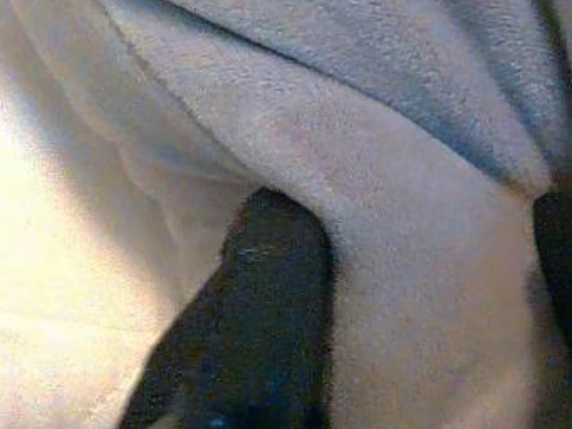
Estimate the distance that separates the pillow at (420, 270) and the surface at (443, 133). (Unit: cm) 2
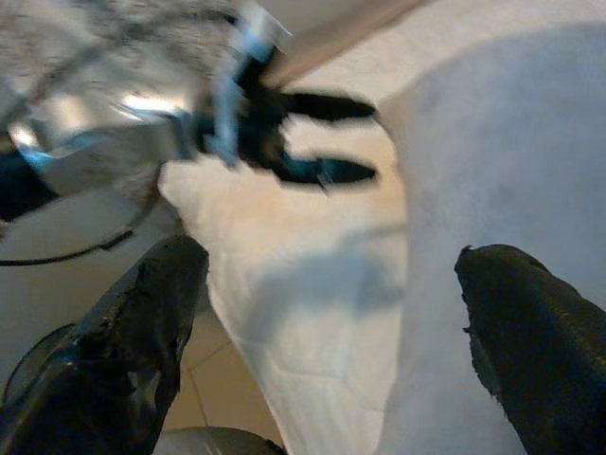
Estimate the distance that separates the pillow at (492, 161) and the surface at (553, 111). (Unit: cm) 5
